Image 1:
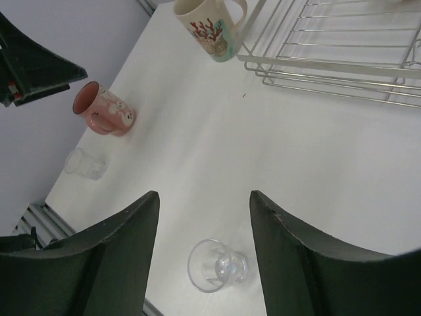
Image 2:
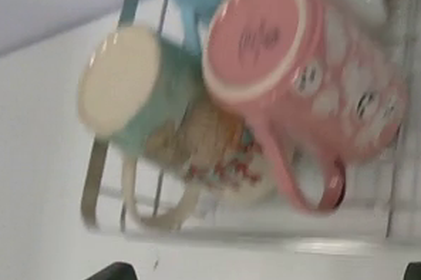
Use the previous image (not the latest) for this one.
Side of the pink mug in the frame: left.
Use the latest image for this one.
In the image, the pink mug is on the right.
